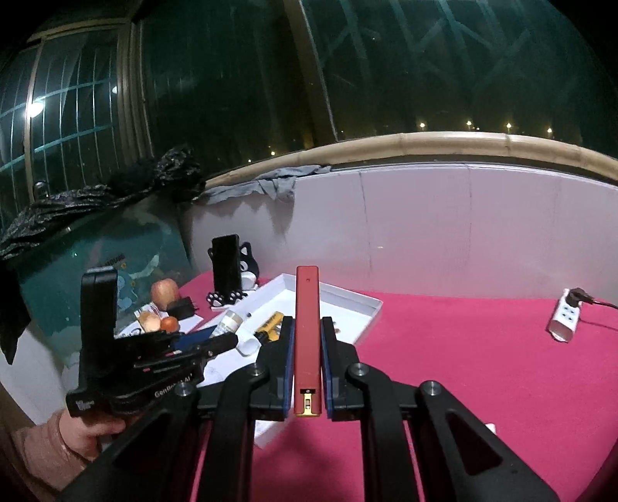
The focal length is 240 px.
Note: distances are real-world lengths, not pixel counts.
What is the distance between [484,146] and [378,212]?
248 millimetres

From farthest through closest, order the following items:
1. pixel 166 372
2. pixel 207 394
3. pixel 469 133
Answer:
pixel 469 133 → pixel 166 372 → pixel 207 394

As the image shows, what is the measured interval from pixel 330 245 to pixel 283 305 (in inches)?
6.37

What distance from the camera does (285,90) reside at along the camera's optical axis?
48.8cm

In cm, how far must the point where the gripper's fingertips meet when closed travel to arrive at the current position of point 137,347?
18.3

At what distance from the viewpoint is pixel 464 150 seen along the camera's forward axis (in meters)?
0.319

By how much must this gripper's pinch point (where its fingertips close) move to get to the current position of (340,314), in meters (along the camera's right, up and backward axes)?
(0.065, -0.064, -0.313)

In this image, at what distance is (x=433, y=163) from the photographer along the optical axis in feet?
1.136

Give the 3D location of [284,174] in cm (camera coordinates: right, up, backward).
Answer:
(-4.6, 18.0, -47.0)

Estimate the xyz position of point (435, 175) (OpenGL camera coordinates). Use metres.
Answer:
(0.215, 0.143, -0.336)

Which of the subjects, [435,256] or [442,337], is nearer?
[442,337]

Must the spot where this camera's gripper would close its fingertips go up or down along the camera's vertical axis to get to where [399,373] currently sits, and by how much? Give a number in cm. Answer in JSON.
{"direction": "down", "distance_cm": 12.3}

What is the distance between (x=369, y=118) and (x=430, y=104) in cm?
16.1

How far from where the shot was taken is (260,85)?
51.1 cm

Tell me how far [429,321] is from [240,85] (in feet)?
2.502

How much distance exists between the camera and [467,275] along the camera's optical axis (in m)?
0.372

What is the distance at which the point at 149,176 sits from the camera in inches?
19.73

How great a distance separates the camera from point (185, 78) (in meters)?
0.608

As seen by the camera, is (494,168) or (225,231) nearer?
(494,168)

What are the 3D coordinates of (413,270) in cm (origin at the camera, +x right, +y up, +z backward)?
(20.8, -1.8, -42.6)

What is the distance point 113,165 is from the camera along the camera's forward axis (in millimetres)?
820

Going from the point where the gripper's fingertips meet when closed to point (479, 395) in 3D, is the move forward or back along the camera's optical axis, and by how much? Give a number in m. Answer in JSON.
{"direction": "forward", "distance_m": 0.081}

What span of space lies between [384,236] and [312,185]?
0.566 feet

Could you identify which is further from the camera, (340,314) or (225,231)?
(225,231)

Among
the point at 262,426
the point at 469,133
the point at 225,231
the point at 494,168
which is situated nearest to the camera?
the point at 262,426

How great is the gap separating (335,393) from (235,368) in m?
0.342

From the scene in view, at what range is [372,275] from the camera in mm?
476
